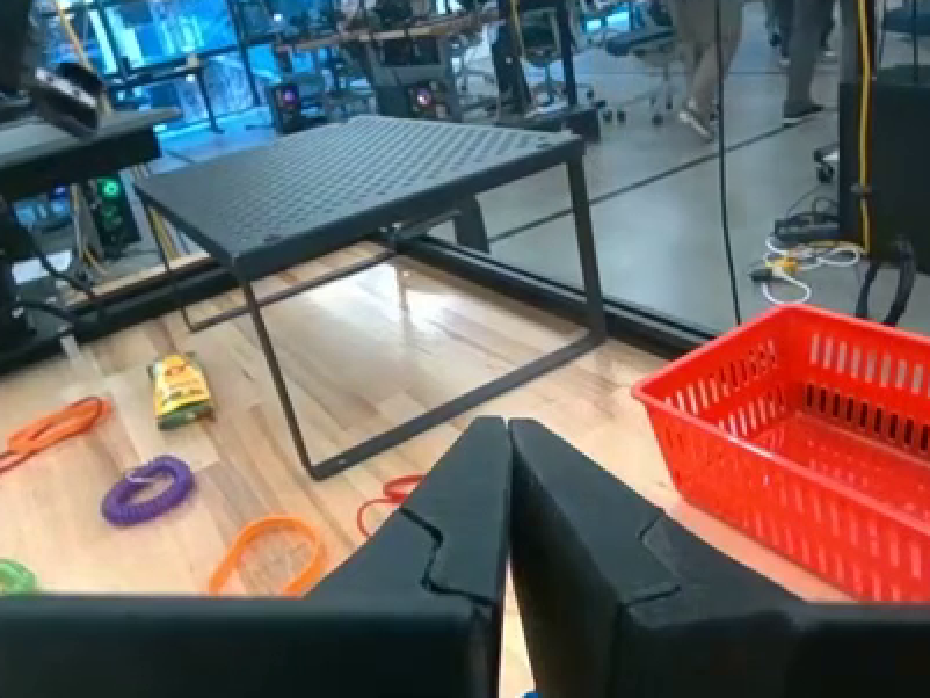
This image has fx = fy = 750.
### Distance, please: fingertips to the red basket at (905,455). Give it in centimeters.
approx. 30.8 centimetres

